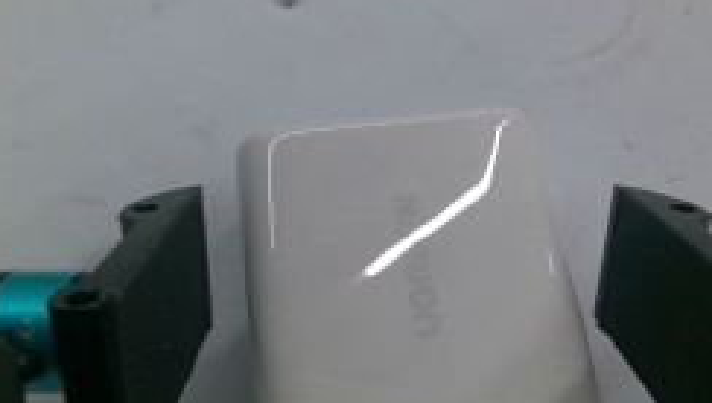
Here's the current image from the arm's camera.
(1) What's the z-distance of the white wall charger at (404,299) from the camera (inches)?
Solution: 3.1
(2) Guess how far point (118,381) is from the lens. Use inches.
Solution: 2.6
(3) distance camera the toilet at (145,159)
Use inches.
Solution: Toilet not visible
